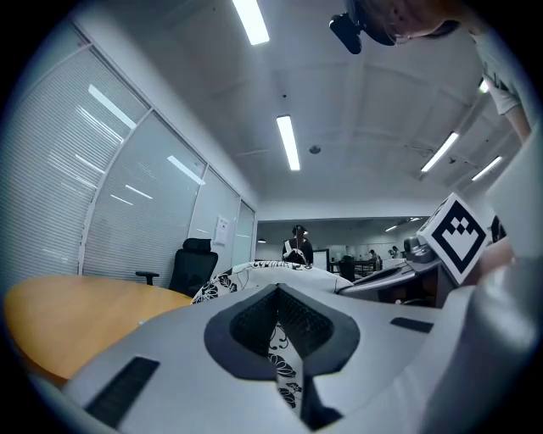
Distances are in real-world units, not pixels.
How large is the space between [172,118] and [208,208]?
1335 millimetres

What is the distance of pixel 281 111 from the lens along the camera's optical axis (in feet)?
6.696

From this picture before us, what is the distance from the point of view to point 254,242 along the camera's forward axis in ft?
10.848

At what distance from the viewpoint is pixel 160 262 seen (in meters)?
1.035

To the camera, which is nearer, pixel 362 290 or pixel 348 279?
pixel 362 290

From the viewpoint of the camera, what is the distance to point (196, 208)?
5.215ft

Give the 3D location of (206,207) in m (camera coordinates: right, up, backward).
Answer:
(-0.977, 0.169, -1.779)

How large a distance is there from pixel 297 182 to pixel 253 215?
5.214ft

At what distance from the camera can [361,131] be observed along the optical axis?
7.120ft

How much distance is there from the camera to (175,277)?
1.051 m

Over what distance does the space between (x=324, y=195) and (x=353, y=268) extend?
197.4 cm

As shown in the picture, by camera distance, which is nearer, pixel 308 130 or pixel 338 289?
pixel 338 289

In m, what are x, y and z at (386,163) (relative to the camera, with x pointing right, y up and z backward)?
(3.209, 1.565, -2.729)

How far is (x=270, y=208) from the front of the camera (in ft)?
11.863

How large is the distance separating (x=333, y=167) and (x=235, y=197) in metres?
2.759

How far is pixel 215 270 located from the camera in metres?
1.842

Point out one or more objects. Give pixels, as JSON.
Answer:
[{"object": "fabric", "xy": [277, 340]}]

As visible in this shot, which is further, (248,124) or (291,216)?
(291,216)
